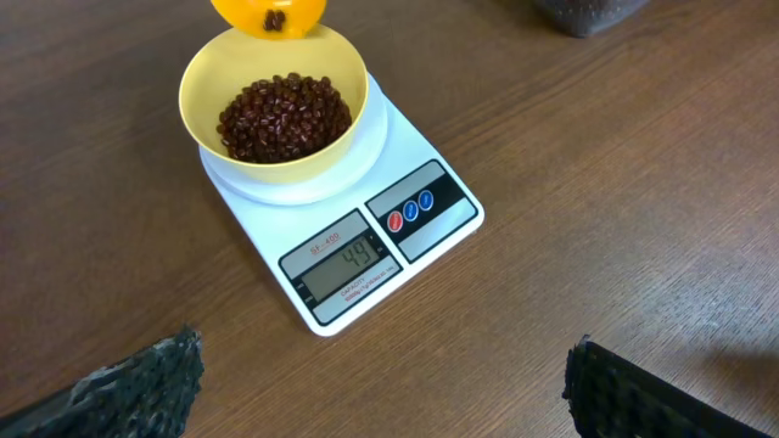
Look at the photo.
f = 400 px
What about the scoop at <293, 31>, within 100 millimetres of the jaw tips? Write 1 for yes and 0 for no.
0
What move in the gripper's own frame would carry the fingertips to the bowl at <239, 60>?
Left 108 millimetres, up 51 millimetres, forward 232 millimetres.
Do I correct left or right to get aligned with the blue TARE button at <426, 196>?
Right.
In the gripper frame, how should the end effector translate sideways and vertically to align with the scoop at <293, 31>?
Left 59 millimetres, up 70 millimetres.
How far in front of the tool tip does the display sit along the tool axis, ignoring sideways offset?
167 millimetres.
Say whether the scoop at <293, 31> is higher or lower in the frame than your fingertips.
Higher.
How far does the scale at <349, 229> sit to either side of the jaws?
Left 28 millimetres.
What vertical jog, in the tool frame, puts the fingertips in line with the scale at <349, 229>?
Down 58 millimetres.
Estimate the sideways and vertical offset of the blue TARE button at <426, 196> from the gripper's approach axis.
Right 28 millimetres, down 43 millimetres.
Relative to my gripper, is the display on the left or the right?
Left.
